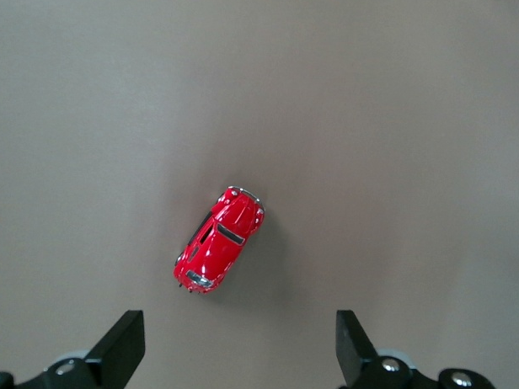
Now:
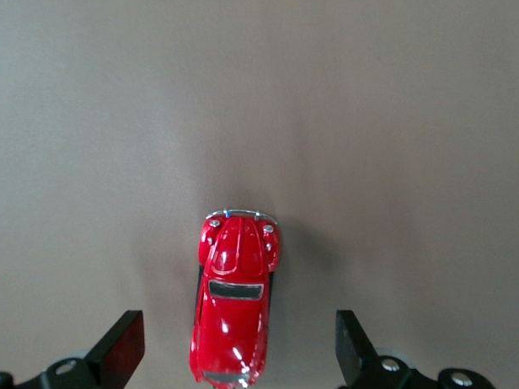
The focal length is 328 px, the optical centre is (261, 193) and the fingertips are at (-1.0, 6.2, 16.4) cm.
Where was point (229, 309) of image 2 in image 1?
[222, 243]
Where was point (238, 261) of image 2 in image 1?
[238, 220]
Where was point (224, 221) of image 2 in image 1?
[239, 194]
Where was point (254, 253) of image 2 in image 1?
[248, 220]
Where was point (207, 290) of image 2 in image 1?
[215, 227]
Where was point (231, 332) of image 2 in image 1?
[216, 256]
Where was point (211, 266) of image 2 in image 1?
[222, 216]
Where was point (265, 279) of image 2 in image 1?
[247, 237]
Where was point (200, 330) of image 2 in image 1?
[198, 247]
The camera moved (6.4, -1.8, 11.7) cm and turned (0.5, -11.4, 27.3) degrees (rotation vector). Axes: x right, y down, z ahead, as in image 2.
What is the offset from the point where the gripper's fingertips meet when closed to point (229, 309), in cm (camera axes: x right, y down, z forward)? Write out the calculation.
In image 1: (222, 243)
Lens distortion: small
Corrected for the turn = (222, 243) rotated by (-0.5, 11.4, -27.3) degrees = (313, 243)
Disparity in x = 313 - 229 = 84 px
Pixels from centre = 313 - 261 = 52 px
Depth = (focal length * move right - pixels from centre * move ahead) / disparity = (328 * 6.4 - 52 * 11.7) / 84 = (2099.2 - 608.4) / 84 = 1490.8 / 84 = 17.7 cm
Right of the camera = (x - centre x) * depth / focal length = (229 - 261) * 17.7 / 328 = -1.7 cm
Down from the camera = (y - centre y) * depth / focal length = (309 - 193) * 17.7 / 328 = 6.3 cm
From the fingertips = (right, down, depth) - fingertips = (-1.7, 6.3, 17.7) - (-1.0, 6.2, 16.4) = (-0.7, 0.1, 1.3) cm
Between the fingers? maybe
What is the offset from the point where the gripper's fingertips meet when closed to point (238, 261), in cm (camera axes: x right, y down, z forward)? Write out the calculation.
In image 1: (238, 220)
Lens distortion: small
Corrected for the turn = (238, 220) rotated by (-0.5, 11.4, -27.3) degrees = (317, 215)
Disparity in x = 317 - 238 = 79 px
Pixels from centre = 317 - 261 = 56 px
Depth = (focal length * move right - pixels from centre * move ahead) / disparity = (328 * 6.4 - 56 * 11.7) / 79 = (2099.2 - 655.2) / 79 = 1444 / 79 = 18.3 cm
Right of the camera = (x - centre x) * depth / focal length = (238 - 261) * 18.3 / 328 = -1.3 cm
Down from the camera = (y - centre y) * depth / focal length = (261 - 193) * 18.3 / 328 = 3.8 cm
From the fingertips = (right, down, depth) - fingertips = (-1.3, 3.8, 18.3) - (-1.0, 6.2, 16.4) = (-0.3, -2.4, 1.9) cm
Between the fingers? no
